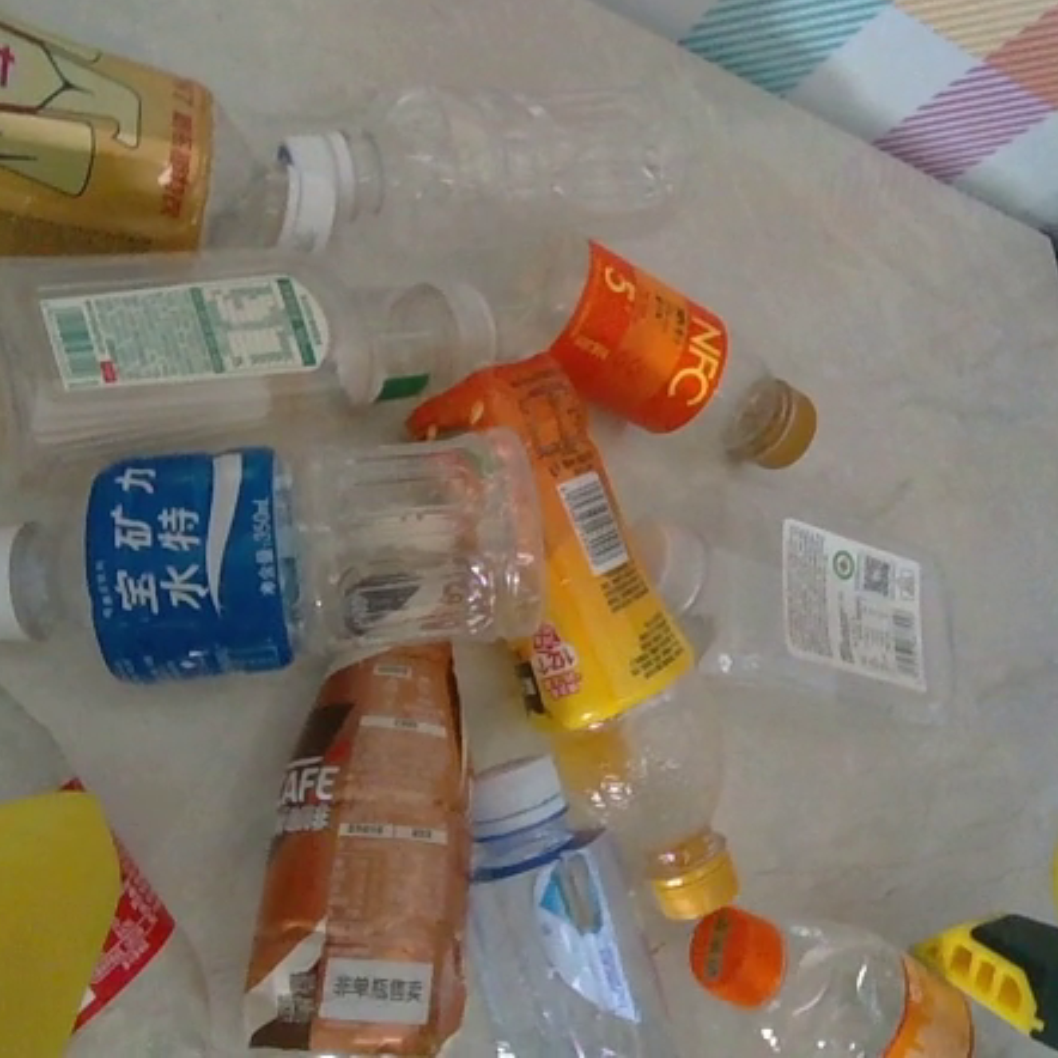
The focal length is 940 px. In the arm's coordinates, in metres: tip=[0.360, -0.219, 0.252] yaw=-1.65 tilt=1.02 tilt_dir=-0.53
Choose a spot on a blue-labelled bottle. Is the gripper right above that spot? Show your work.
Blue-labelled bottle: pixel (197, 566)
Spot straight below the gripper: (144, 882)
Error right in the image ~ -0.006 m, after correcting for the viewing angle (in raw pixels, the point is right of the landing spot)
Error up in the image ~ 0.074 m
Image right, in the arm's axes = (cos(yaw), sin(yaw)) = (cos(-1.65), sin(-1.65)) = (-0.079, -0.997)
Image up, in the arm's axes = (-sin(yaw), cos(yaw)) = (0.997, -0.079)
Move = error right * image right + error up * image up = -0.006 * (-0.079, -0.997) + 0.074 * (0.997, -0.079) = (0.074, 0.000) m
Target = tip + move = (0.360, -0.219) + (0.074, 0.000) = (0.434, -0.219) m
Distance to move = sqrt(0.074**2 + 0.000**2) = 0.074 m
Lined up (within 0.02 m)? 0.074 >= 0.02, so no
